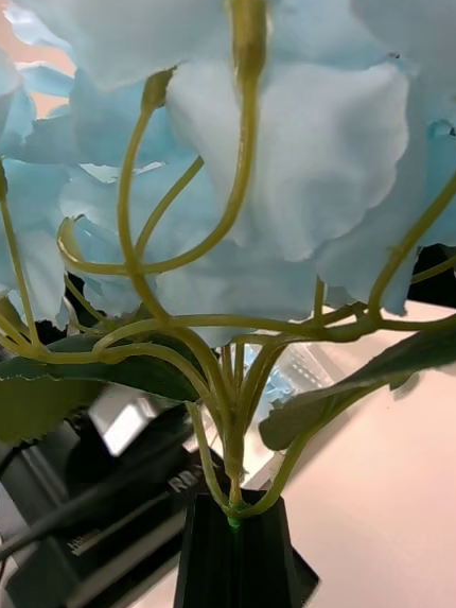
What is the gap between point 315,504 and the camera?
509mm

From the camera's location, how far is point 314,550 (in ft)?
1.521

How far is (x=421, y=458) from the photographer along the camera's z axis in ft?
1.487

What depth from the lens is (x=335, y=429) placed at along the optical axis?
583 millimetres

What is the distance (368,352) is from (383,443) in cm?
17.5

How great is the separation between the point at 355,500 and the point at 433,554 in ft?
0.349

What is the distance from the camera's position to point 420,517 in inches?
16.05

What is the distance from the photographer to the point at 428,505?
0.411 meters

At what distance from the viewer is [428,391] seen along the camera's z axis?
51.5 cm

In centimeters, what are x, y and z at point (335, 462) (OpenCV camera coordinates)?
(13.8, 20.3, 53.8)

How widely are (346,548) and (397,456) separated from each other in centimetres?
11.4

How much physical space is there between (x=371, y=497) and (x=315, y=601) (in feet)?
0.390

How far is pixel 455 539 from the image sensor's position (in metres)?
0.371

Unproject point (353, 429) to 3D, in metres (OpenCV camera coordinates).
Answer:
(0.168, 0.167, 0.558)

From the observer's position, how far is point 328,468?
1.769 feet

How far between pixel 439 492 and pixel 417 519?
1.35 inches

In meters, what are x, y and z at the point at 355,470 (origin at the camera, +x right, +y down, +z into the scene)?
(0.154, 0.201, 0.505)
